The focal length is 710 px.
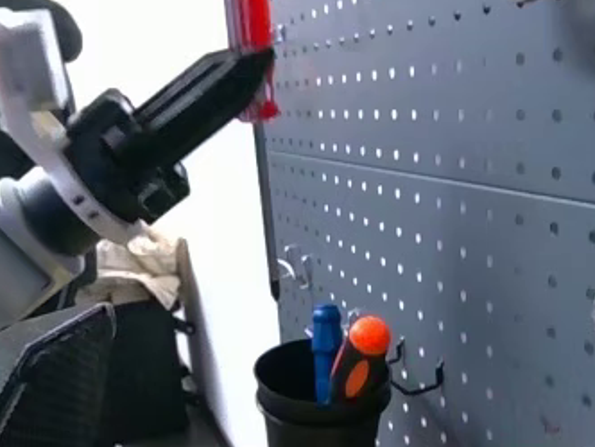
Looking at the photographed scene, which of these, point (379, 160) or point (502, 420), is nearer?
point (502, 420)

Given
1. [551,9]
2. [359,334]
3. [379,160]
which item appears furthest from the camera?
[379,160]

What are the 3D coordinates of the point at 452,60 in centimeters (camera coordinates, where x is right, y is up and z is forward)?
(7.7, 8.1, 36.0)

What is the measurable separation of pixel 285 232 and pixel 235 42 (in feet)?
1.166

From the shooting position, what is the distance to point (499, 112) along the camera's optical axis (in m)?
0.331

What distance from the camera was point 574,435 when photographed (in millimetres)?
305

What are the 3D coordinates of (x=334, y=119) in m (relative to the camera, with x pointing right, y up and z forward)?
(0.027, 0.073, 0.515)

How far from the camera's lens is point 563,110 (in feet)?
0.952

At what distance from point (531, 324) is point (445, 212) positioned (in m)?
0.085

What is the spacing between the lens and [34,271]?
0.322m

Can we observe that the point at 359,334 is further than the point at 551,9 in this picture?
Yes

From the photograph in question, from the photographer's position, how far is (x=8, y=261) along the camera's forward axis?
0.312 meters

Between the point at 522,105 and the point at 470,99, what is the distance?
3.9cm

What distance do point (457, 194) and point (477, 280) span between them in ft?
0.150

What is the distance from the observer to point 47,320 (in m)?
0.089

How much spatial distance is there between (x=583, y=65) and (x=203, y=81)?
0.156m

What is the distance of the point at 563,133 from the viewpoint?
0.957 feet

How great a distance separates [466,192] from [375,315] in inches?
6.14

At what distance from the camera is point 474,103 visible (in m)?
0.348

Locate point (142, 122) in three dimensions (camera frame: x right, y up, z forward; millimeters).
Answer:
(-68, 44, 317)

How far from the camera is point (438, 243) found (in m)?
0.401

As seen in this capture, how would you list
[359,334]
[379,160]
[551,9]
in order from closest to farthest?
1. [551,9]
2. [359,334]
3. [379,160]
